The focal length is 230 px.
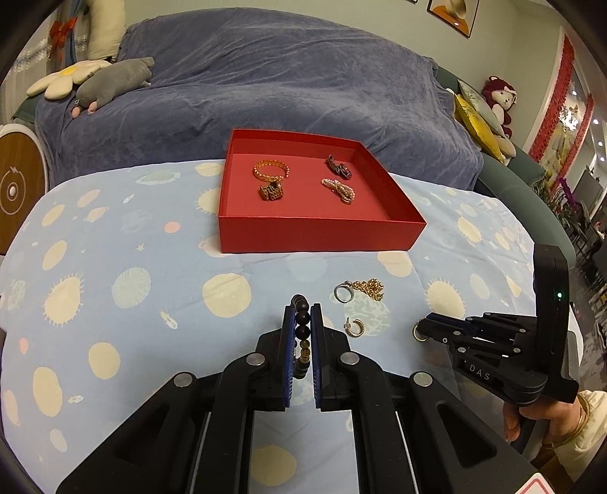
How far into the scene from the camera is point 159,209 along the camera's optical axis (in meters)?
0.260

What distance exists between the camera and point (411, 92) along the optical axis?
105.9 cm

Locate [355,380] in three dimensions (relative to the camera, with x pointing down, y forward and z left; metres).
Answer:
(0.039, 0.065, -0.016)

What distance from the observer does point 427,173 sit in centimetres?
94.7

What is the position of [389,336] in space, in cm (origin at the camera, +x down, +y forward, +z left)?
(7.9, 21.1, -8.3)

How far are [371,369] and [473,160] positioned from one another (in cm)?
140.1

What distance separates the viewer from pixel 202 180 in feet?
1.039

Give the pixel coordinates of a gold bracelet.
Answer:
(271, 171)

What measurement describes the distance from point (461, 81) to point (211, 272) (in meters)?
2.135

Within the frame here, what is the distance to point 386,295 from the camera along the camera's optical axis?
24.5 cm

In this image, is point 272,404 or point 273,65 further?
point 273,65

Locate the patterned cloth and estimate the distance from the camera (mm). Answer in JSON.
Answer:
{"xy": [114, 266], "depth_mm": 193}

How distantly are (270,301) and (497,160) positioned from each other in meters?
1.770

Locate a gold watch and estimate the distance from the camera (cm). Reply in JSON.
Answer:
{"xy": [272, 191], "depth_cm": 30.8}

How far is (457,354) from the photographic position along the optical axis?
14.6 cm

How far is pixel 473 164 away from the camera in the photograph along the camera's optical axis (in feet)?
3.211

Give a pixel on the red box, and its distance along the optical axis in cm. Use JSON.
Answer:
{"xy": [315, 236], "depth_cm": 24.5}

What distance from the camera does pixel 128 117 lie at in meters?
0.557

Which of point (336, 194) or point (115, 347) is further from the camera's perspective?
point (336, 194)

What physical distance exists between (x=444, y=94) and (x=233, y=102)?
55.39 inches

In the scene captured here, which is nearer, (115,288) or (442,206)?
(115,288)
